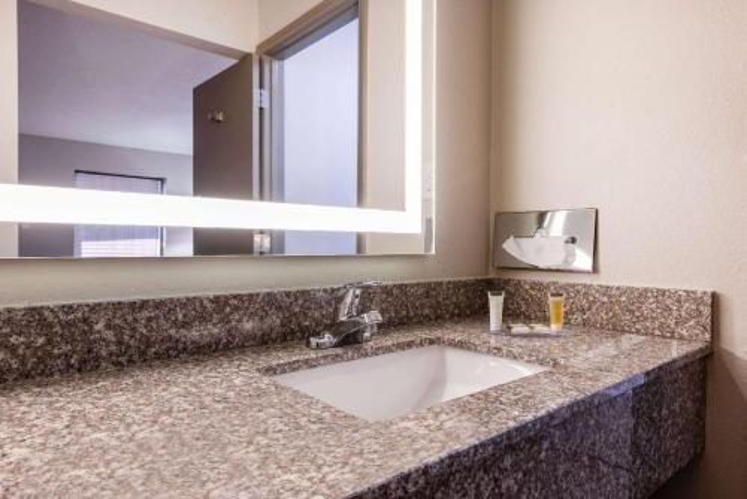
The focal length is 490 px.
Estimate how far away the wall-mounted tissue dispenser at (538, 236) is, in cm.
125.0
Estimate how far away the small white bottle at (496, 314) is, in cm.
110.0
